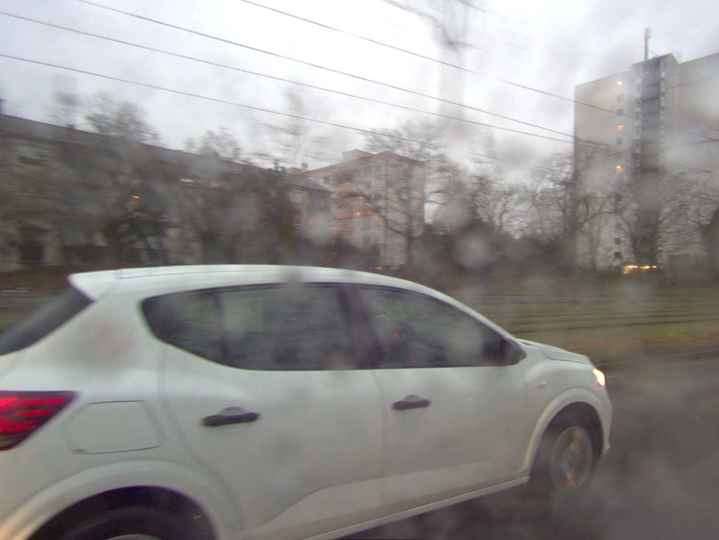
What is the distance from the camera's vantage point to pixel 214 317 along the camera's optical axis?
6.81ft

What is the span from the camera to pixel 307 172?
15.6 metres

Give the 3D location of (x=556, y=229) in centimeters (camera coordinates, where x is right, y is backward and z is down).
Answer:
(1819, -4015, -359)

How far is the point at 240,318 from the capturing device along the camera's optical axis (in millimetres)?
2123

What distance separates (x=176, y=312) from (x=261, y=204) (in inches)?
1277

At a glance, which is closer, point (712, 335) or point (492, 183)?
point (712, 335)

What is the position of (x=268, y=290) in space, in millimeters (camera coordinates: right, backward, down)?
(-429, -2128, 97)

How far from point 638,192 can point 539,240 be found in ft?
51.3

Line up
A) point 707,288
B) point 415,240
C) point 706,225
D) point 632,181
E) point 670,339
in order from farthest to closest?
point 706,225 → point 707,288 → point 415,240 → point 632,181 → point 670,339

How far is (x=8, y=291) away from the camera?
1705 millimetres

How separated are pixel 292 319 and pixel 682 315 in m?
17.2

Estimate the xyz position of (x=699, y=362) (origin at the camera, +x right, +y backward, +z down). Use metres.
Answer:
(5.77, -7.25, 1.52)

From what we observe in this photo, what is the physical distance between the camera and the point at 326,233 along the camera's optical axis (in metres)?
33.9

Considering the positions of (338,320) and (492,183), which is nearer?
(338,320)

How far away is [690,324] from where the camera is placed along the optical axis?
11.7 metres

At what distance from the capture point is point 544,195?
50.5 m

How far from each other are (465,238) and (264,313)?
36.3 meters

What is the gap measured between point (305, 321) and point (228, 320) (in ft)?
1.21

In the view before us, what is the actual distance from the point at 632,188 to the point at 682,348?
20.0 meters

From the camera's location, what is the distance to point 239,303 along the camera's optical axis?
6.85ft

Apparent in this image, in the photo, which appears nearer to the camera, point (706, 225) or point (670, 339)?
point (670, 339)

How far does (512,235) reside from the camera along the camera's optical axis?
3915cm

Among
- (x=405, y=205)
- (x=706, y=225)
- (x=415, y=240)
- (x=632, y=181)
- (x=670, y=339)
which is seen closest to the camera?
(x=670, y=339)
